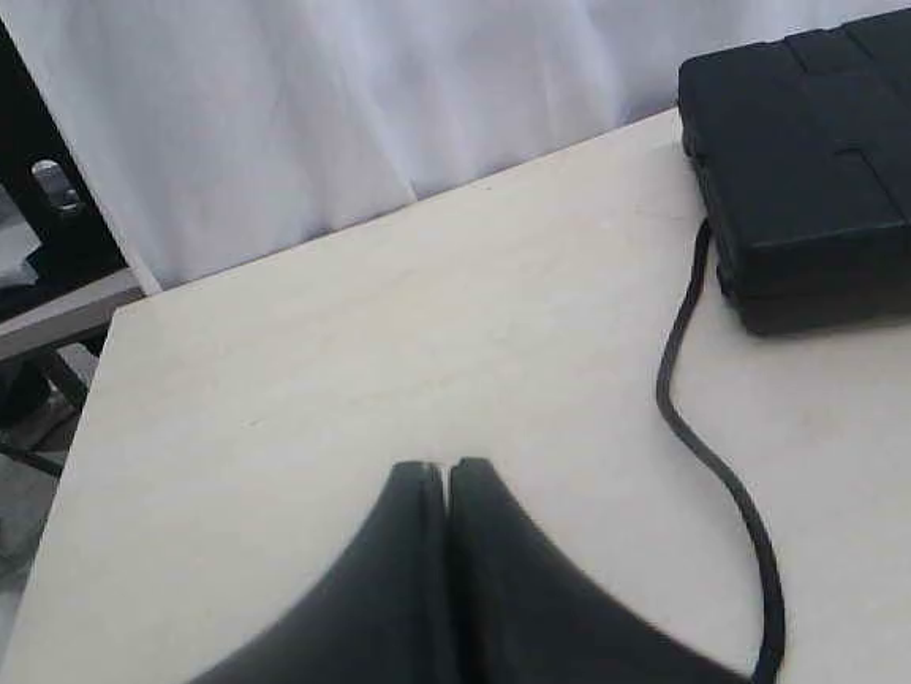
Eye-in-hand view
Need to align with the black case at (816, 135): what's my horizontal and vertical correction, in centimetres?
About 20.7 cm to the right and 2.7 cm up.
Say the depth of the black case at (816, 135). Measure in centimetres.
Its depth is about 43.7 cm.
